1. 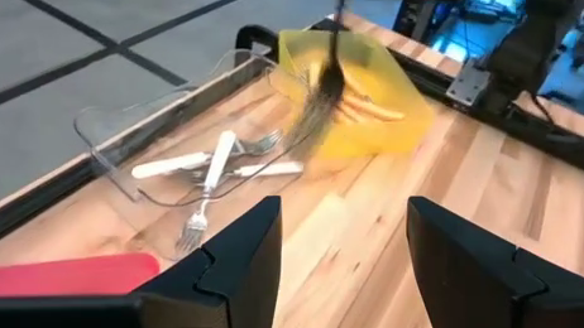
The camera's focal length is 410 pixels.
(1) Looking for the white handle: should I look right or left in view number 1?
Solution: left
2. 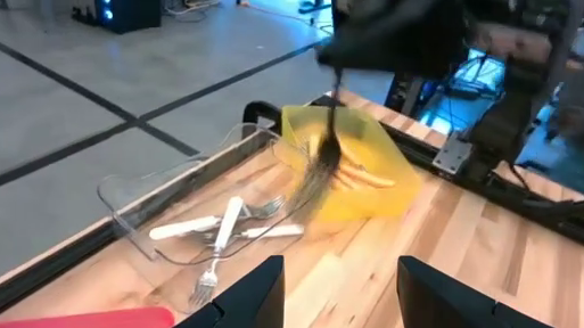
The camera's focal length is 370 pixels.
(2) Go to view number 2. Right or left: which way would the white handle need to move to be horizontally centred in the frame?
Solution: right
